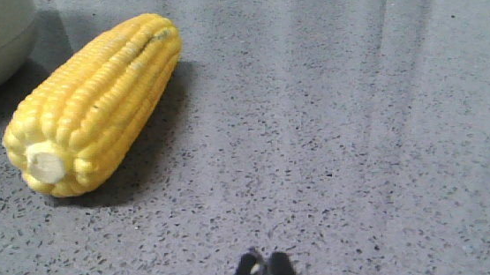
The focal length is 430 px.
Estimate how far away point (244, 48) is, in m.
0.341
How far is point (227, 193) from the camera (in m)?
0.202
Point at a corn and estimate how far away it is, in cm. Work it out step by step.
Pixel: (94, 106)
Edge pixels: (61, 65), (135, 138)
Size in the image = sqrt((135 - 61)^2 + (138 - 65)^2) = 104 px
Actual size: about 4.8 cm
Depth = focal length * actual size / size in the image = 430 * 4.8 / 104 = 19.8 cm
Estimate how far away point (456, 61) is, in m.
0.313
